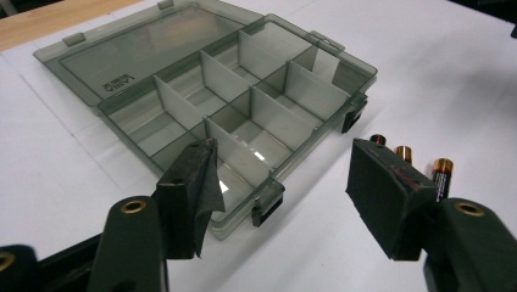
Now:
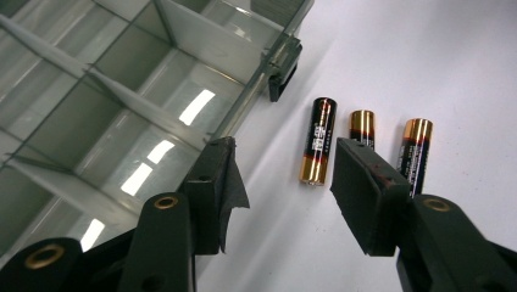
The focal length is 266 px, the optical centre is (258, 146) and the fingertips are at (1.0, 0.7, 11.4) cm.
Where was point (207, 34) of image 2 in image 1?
[312, 84]
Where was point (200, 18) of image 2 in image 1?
[312, 74]
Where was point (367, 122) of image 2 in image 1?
[407, 153]
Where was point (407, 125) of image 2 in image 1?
[435, 162]
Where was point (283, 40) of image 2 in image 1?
[357, 95]
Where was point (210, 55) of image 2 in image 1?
[307, 99]
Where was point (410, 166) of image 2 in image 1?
[437, 184]
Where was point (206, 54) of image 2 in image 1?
[304, 98]
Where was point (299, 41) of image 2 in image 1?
[366, 97]
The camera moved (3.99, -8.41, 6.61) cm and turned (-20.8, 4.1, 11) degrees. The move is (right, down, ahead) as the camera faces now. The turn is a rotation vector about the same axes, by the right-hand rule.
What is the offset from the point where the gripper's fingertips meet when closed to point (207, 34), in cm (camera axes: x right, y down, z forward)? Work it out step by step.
In image 1: (312, 84)
Lens distortion: small
Corrected for the turn = (312, 84) rotated by (20.8, -4.1, -11) degrees = (275, -40)
Parallax in y = -40 − 34 = -74 px
Pixels from centre = -40 − 146 = -186 px
Depth = (focal length × move down − pixels from centre × move ahead) ÷ parallax = (266 × (-8.41) − (-186) × 6.61) ÷ (-74) = (-2237.06 − (-1229.46)) ÷ (-74) = -1007.6 ÷ (-74) = 13.6 cm
Right of the camera = (x − centre x) × depth ÷ focal length = (207 − 258) × 13.6 ÷ 266 = -2.6 cm
Down from the camera = (y − centre y) × depth ÷ focal length = (34 − 146) × 13.6 ÷ 266 = -5.7 cm
Offset = (right, down, depth) − fingertips = (-2.6, -5.7, 13.6) − (1.0, 0.7, 11.4) = (-3.6, -6.4, 2.2) cm
Between the fingers? no
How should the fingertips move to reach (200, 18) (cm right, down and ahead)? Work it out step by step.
In image 1: (312, 74)
Lens distortion: small
Corrected for the turn = (312, 74) rotated by (20.8, -4.1, -11) degrees = (273, -54)
Parallax in x = 273 − 200 = 73 px
Pixels from centre = 273 − 258 = 15 px
Depth = (focal length × move right − pixels from centre × move ahead) ÷ parallax = (266 × 3.99 − 15 × 6.61) ÷ 73 = (1061.34 − 99.15) ÷ 73 = 962.19 ÷ 73 = 13.2 cm
Right of the camera = (x − centre x) × depth ÷ focal length = (200 − 258) × 13.2 ÷ 266 = -2.9 cm
Down from the camera = (y − centre y) × depth ÷ focal length = (18 − 146) × 13.2 ÷ 266 = -6.4 cm
Offset = (right, down, depth) − fingertips = (-2.9, -6.4, 13.2) − (1.0, 0.7, 11.4) = (-3.9, -7.1, 1.8) cm
Between the fingers? no
